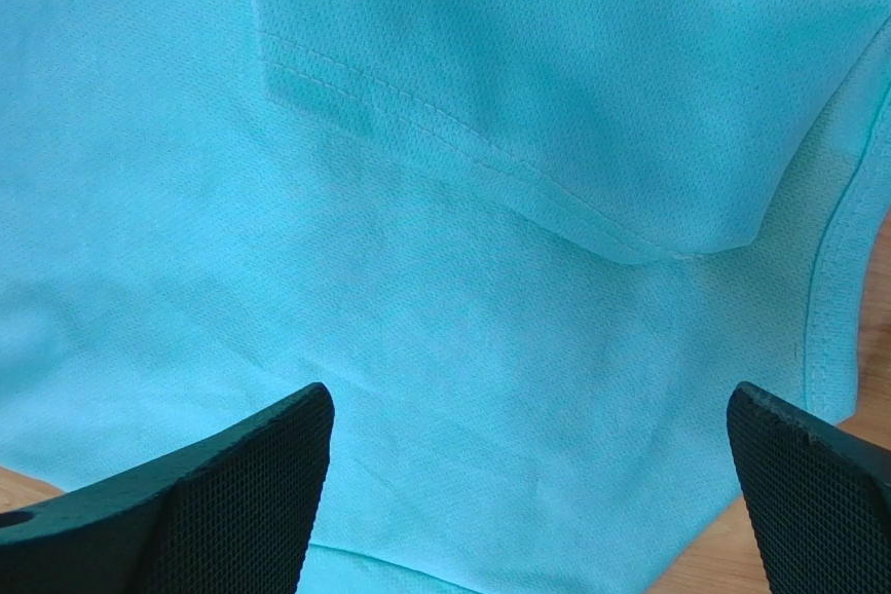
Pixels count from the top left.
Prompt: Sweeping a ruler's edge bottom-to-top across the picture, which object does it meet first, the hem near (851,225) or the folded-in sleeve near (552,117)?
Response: The hem

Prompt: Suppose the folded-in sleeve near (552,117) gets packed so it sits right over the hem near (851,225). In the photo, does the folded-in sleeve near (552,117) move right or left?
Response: Right

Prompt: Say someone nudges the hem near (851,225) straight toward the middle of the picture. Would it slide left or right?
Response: Left

